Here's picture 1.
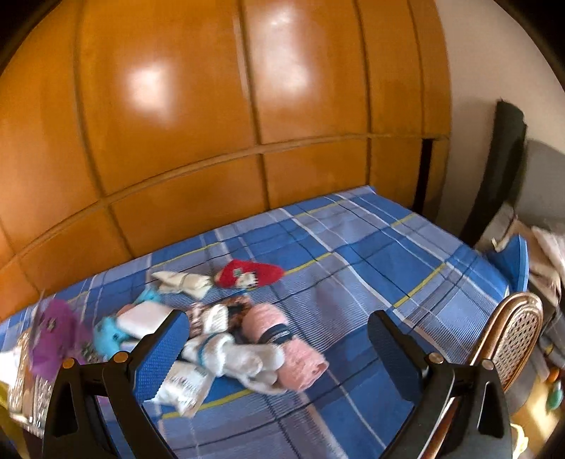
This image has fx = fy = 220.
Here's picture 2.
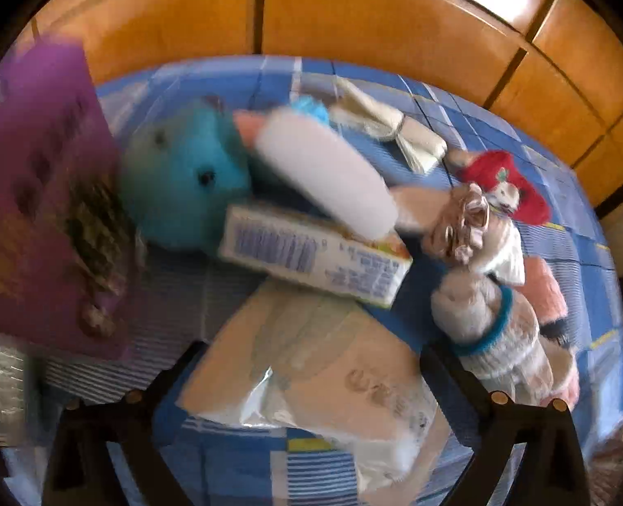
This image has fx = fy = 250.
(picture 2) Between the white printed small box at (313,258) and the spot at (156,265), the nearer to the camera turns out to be the white printed small box at (313,258).
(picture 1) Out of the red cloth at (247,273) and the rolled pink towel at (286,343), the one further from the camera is the red cloth.
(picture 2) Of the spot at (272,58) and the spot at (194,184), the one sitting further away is the spot at (272,58).
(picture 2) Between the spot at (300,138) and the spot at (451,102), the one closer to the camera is the spot at (300,138).
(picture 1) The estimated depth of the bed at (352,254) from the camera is 15.1 inches.
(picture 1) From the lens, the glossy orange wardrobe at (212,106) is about 14.9 inches away.
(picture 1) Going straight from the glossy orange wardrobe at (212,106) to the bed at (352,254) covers 16.5 inches.
